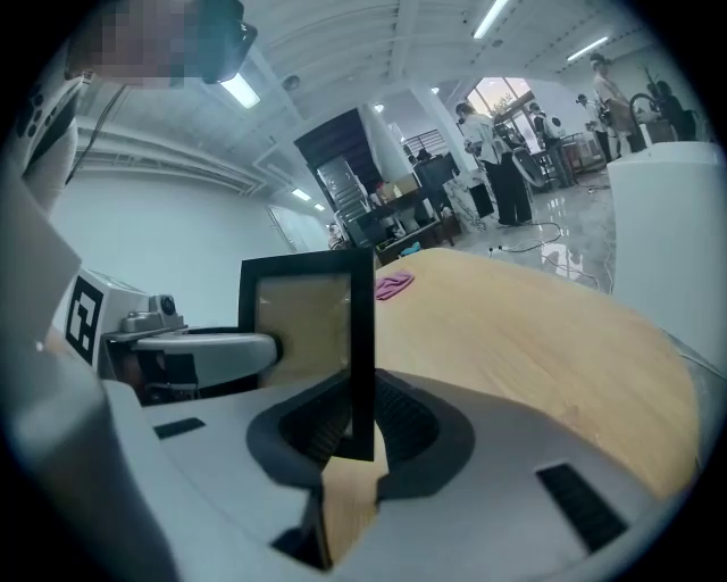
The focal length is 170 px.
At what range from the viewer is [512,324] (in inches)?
7.67

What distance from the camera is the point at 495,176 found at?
146.8 cm

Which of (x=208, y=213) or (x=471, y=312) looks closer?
(x=471, y=312)

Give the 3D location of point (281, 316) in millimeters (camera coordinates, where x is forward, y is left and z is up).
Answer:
(114, 57, -20)

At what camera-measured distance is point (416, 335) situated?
11.55 inches

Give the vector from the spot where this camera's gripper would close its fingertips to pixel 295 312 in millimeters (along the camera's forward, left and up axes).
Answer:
(6, 38, 37)

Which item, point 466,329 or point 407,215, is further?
point 407,215

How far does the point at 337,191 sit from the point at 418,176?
4.382ft

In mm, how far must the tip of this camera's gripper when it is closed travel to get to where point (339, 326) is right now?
29

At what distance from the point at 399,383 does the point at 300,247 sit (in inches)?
176.70

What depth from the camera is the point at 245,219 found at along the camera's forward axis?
250.2 cm

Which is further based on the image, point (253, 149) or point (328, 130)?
point (328, 130)

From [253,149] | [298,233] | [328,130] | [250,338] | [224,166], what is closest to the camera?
[250,338]

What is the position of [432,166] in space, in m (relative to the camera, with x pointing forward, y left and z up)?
(2.349, -1.154, 2.004)

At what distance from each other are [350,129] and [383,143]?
682 millimetres

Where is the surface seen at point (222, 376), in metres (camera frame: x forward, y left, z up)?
(0.085, 0.090, -0.057)

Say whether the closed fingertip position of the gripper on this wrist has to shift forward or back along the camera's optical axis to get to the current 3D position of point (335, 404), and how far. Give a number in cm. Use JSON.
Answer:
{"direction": "back", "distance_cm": 2.0}

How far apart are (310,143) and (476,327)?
141.45 inches

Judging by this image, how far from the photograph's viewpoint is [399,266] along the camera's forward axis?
73.6cm

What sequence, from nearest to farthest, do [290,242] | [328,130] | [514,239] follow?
[514,239] → [328,130] → [290,242]

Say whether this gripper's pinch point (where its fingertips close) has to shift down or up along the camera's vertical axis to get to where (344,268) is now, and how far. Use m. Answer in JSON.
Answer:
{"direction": "up", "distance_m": 0.066}

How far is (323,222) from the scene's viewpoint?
6828 millimetres

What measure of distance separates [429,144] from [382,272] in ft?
29.001

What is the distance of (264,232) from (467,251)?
333.2 centimetres

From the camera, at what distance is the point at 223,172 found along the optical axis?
175.0 centimetres

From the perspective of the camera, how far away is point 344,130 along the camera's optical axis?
2434 millimetres

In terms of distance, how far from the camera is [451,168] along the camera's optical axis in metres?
2.338
